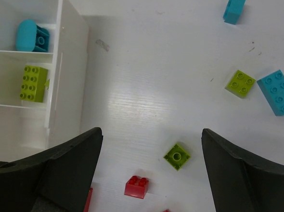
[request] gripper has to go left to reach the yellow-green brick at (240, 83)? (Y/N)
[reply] N
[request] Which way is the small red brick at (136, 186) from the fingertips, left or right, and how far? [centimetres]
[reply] 2.8 cm to the left
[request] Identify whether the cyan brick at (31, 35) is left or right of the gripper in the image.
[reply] left
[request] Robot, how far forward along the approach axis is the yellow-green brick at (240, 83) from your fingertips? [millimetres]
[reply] 135 mm
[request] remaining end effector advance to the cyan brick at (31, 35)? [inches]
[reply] 8.8 in
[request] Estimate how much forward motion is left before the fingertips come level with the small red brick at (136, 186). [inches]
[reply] 0.5 in
